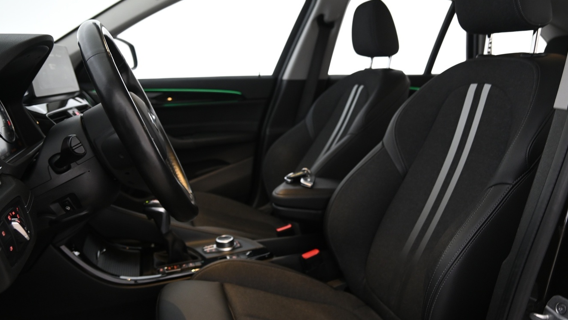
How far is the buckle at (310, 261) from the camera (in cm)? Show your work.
Opposite edges: (301, 263), (321, 255)
Physical span ≈ 5.9 cm
Apparent span = √((321 − 301)² + (263 − 255)²) = 22 px
Focal length ≈ 460 px
Depth = focal length × physical span / apparent span = 460 × 5.9 / 22 = 123.4 cm
